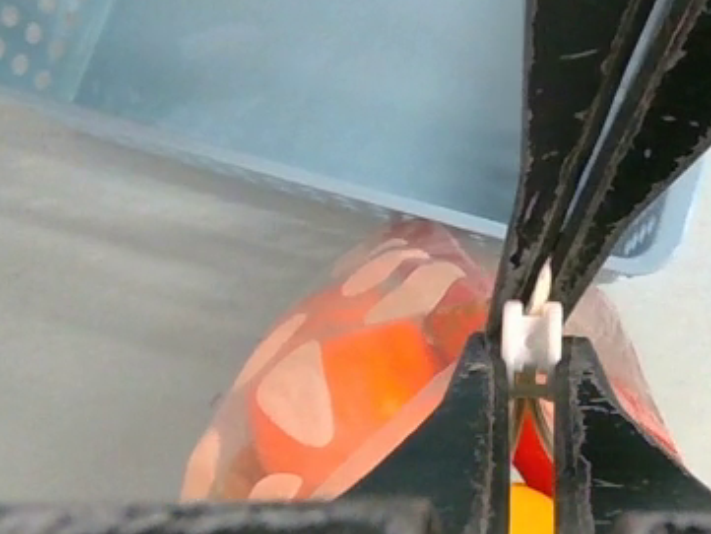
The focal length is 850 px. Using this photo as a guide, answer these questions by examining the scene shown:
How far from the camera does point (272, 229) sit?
40.4 cm

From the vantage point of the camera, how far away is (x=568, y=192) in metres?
0.131

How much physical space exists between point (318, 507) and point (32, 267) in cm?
41.0

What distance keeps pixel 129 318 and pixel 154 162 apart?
7.2 centimetres

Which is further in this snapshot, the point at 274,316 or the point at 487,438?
the point at 274,316

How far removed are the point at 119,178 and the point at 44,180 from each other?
34 millimetres

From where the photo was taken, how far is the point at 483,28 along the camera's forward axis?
1.313ft

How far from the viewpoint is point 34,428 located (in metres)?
0.407

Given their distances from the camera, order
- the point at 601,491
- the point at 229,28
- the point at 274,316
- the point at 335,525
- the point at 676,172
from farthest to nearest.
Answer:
the point at 229,28 → the point at 274,316 → the point at 676,172 → the point at 601,491 → the point at 335,525

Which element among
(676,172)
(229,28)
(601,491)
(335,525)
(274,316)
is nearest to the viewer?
(335,525)

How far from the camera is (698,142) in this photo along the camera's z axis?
11.4 cm

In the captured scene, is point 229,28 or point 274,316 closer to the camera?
point 274,316

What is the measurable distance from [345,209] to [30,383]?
15.6cm

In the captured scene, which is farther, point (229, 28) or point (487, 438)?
point (229, 28)

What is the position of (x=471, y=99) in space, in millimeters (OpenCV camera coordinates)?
(55, -79, 395)

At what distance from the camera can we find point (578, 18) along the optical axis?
0.363 feet

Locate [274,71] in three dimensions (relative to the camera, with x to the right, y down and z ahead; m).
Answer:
(-0.036, -0.092, 0.415)

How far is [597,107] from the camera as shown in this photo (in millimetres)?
119

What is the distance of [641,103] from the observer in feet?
0.374

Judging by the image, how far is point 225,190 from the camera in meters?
0.411

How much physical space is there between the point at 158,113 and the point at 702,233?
0.259 m

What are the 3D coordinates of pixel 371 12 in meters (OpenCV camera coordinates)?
(0.009, -0.122, 0.412)

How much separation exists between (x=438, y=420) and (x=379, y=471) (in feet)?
0.056
